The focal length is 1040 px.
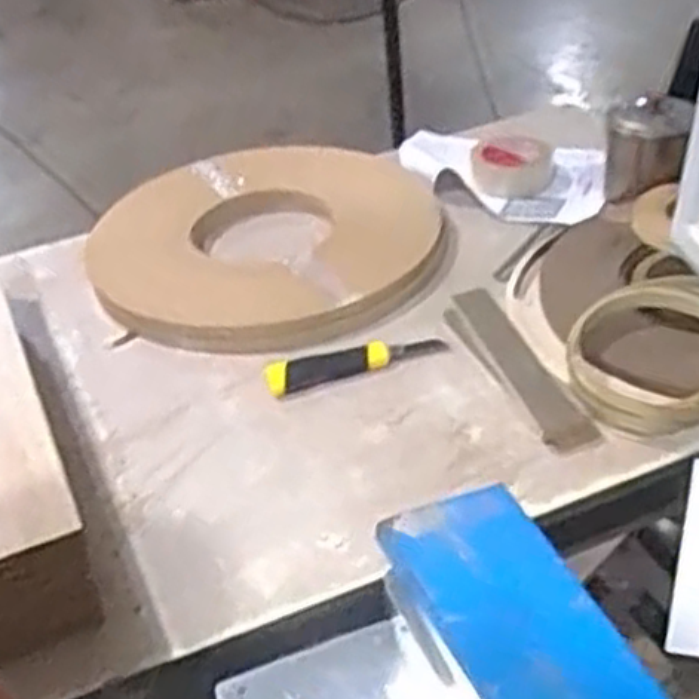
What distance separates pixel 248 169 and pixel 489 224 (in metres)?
0.333

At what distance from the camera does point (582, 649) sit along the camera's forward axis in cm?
63.0

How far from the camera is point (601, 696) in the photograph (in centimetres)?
60.5

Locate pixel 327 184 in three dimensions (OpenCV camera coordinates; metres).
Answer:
(-0.028, -0.209, 1.318)

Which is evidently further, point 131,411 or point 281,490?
point 131,411

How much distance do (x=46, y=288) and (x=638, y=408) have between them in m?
0.686

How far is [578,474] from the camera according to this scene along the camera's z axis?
2.945ft

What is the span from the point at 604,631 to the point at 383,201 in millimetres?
741

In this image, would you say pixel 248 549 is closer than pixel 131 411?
Yes

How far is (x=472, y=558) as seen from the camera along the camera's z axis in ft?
2.249

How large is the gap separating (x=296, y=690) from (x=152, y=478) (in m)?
0.278

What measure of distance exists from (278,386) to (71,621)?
316 millimetres

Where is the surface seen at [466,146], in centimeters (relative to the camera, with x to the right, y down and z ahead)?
(15.4, -26.6, 135.6)

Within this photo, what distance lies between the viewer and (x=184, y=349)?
3.612ft

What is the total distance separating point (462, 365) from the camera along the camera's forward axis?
3.348 ft

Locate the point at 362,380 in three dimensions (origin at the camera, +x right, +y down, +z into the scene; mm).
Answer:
(13, 30, 1008)

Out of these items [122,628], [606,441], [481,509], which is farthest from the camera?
[606,441]

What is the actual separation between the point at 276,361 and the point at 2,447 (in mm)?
306

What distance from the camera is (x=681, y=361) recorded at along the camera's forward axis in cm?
97.1

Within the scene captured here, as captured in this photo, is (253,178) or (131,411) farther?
(253,178)

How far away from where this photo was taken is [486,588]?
26.37 inches

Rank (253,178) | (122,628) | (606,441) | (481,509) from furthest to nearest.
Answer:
(253,178)
(606,441)
(122,628)
(481,509)

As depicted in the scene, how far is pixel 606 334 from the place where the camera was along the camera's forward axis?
1024mm
